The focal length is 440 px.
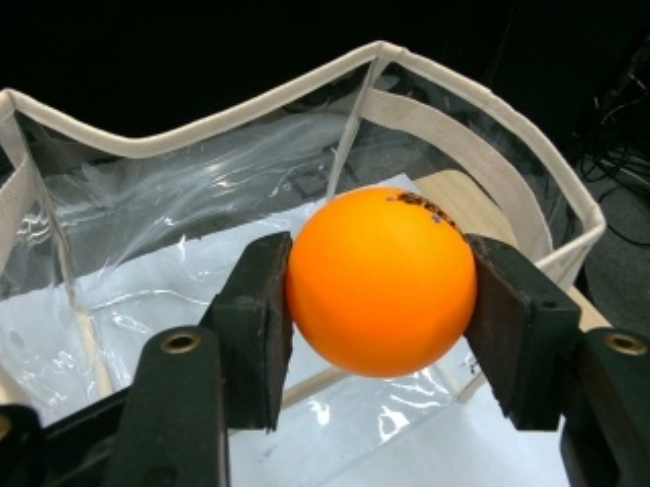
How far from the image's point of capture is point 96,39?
65.8cm

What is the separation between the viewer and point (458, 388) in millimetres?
358

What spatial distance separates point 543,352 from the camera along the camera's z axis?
0.070 m

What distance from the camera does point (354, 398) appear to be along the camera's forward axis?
1.143ft

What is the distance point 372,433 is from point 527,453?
0.123m

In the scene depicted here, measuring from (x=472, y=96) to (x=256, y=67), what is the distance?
2.105ft

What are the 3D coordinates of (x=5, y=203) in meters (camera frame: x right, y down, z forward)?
(-0.152, -0.019, 0.214)

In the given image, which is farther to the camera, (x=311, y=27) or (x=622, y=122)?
(x=622, y=122)

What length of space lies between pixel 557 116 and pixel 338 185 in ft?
4.557

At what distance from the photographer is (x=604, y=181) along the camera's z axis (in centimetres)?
157.4

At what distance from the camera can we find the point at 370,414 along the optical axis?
0.343 metres

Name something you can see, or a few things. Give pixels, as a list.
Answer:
- orange ball (378, 281)

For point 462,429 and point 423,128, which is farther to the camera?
point 462,429

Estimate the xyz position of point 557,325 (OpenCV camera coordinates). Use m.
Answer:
(0.037, 0.013, 0.069)

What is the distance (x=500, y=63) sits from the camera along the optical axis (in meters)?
1.258

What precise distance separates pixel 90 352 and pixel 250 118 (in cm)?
23.2

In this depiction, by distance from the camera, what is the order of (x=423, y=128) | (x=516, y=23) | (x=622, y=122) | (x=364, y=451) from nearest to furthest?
(x=423, y=128)
(x=364, y=451)
(x=516, y=23)
(x=622, y=122)

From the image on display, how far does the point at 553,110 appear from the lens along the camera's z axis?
4.769ft
